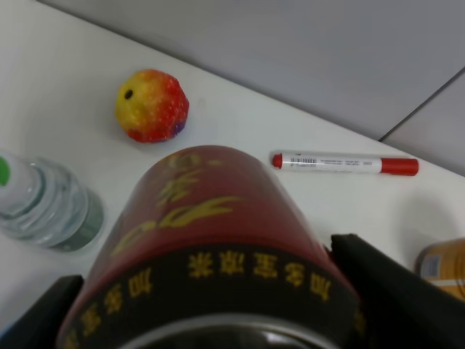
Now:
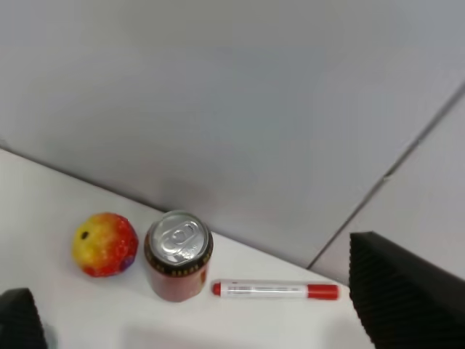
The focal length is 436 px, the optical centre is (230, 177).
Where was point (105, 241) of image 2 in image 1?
[153, 101]
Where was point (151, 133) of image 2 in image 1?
out of view
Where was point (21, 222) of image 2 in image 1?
[56, 81]
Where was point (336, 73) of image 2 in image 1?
out of view
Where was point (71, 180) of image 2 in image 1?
[107, 34]
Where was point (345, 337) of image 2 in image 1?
[422, 215]
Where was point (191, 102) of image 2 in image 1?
out of view
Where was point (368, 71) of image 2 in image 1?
out of view
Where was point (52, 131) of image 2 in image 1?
out of view
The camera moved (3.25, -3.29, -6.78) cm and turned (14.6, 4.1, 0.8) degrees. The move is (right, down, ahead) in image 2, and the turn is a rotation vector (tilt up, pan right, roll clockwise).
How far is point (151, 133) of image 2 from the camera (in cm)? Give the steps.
Match in image 1: out of view, so can't triangulate
Depth ~ 42.5 cm
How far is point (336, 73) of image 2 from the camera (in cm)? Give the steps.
Match in image 1: out of view, so can't triangulate
Depth ~ 28.1 cm
